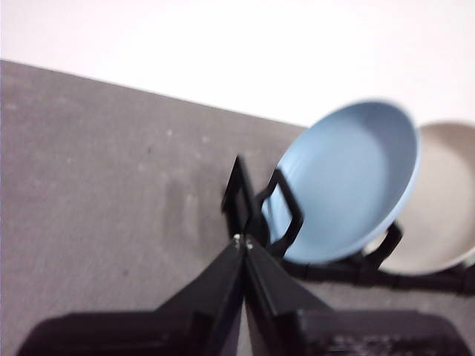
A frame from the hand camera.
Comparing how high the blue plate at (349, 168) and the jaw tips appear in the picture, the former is higher.
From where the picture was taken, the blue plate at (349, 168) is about 39 centimeters away.
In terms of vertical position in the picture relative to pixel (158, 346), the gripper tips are further up.
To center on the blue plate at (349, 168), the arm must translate right.
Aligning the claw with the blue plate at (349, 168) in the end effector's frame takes 12 centimeters to the right and 6 centimeters down.
